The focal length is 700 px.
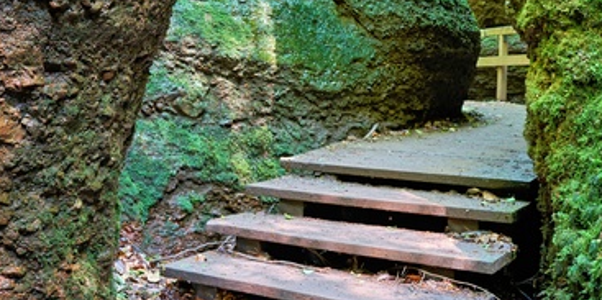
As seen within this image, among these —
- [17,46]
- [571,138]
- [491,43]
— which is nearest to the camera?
[17,46]

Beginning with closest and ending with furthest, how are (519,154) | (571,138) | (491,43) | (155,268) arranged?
(571,138), (155,268), (519,154), (491,43)

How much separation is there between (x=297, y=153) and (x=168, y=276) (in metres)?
1.84

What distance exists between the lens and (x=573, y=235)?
3.55 meters

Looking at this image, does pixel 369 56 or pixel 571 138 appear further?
pixel 369 56

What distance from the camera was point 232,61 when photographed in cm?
534

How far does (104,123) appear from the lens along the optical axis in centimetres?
210

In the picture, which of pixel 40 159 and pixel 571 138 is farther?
pixel 571 138

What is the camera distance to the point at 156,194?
16.0 feet

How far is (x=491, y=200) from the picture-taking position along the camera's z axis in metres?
4.55

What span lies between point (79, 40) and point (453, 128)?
5.62m

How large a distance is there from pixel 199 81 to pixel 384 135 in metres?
1.96

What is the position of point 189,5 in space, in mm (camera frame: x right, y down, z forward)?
(-861, -1112, 5253)

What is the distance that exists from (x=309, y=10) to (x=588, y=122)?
277 cm

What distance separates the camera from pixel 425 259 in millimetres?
4006

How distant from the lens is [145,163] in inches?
192

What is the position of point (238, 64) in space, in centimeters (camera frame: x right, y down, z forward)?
(-49, -67, 537)

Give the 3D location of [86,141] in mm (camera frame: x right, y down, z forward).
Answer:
(-645, -24, 2040)

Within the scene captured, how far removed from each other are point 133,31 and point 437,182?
3.14 meters

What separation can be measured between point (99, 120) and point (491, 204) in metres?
3.01

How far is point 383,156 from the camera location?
5.44 m

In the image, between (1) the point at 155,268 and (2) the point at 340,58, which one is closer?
(1) the point at 155,268

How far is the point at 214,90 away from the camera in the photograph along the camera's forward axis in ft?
17.3
